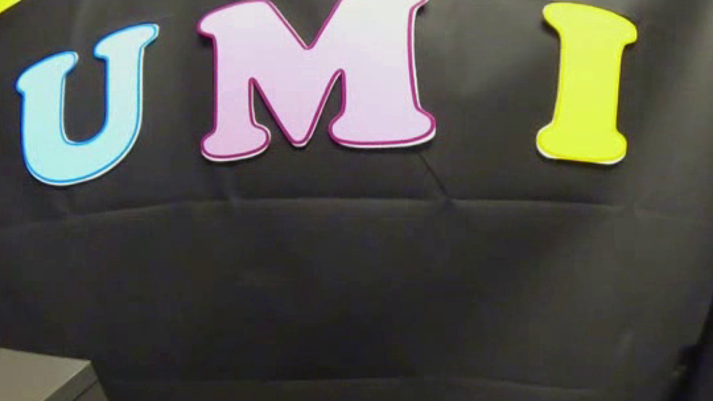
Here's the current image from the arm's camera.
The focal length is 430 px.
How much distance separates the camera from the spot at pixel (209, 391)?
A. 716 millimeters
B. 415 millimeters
A
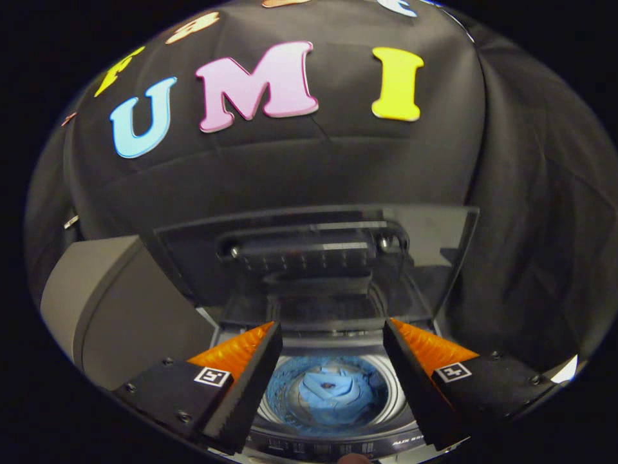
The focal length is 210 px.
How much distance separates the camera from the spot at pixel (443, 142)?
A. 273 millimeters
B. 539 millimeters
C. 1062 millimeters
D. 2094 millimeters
B
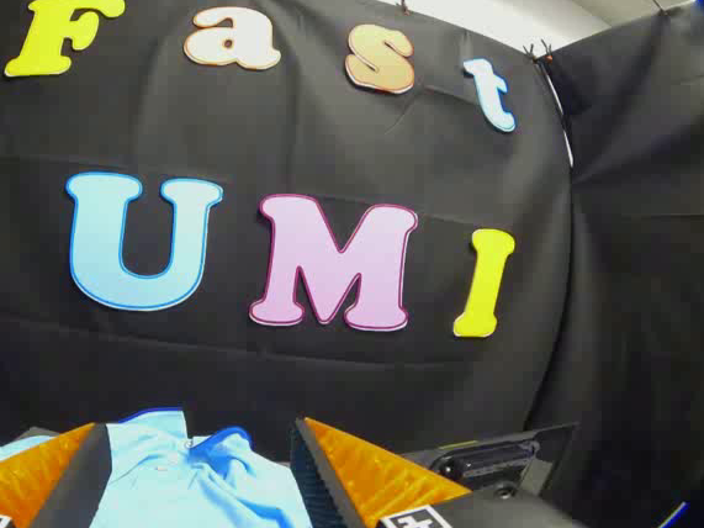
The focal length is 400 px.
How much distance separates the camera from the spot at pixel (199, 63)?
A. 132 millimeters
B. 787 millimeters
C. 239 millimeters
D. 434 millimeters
B
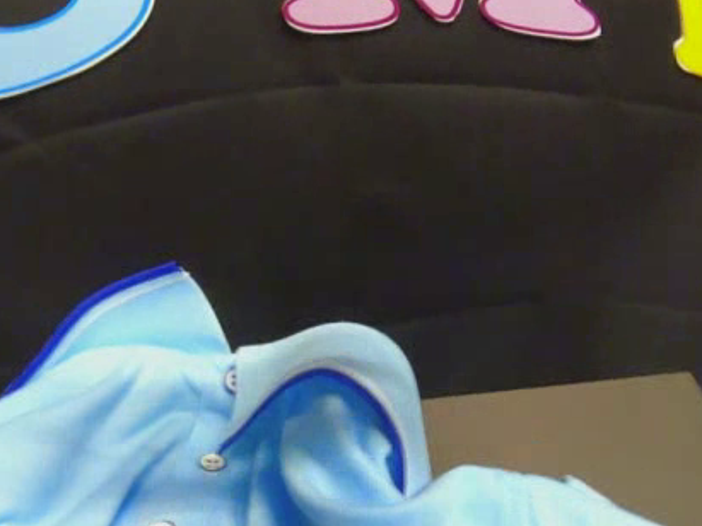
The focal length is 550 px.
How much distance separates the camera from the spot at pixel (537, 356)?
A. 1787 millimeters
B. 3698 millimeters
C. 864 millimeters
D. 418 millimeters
C
